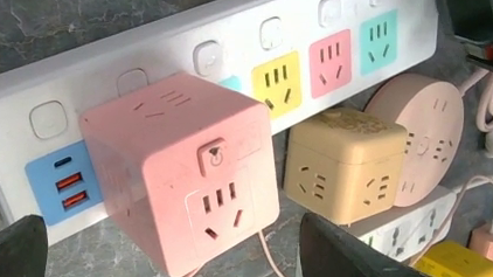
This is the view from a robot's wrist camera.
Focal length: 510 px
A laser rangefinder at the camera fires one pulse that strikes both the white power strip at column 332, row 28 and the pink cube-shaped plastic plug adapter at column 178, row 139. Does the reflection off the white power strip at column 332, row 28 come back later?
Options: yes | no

yes

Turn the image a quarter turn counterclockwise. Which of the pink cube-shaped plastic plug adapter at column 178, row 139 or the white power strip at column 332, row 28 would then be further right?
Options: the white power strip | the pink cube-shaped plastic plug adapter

the pink cube-shaped plastic plug adapter

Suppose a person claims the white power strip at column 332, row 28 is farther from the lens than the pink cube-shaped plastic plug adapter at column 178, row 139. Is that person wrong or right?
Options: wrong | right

right

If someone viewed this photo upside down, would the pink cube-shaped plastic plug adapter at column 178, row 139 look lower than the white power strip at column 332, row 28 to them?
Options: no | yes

no

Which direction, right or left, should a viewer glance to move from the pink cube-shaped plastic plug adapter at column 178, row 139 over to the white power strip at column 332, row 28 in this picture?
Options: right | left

right

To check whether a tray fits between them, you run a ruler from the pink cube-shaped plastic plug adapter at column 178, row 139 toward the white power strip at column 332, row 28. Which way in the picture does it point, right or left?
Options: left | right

right

